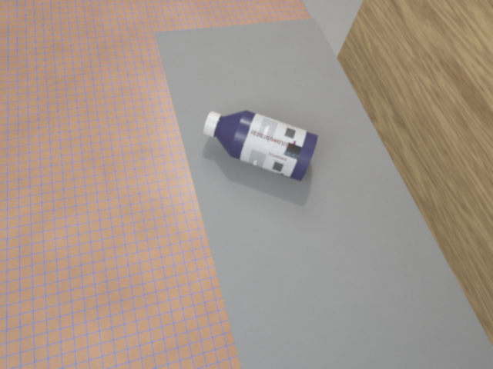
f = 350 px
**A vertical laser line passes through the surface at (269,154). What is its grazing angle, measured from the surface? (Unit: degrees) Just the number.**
34

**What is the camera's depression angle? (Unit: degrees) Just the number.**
62

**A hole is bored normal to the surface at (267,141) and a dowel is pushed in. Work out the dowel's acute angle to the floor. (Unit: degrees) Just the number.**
59

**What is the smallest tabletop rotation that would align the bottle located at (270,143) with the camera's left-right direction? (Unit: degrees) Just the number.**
19

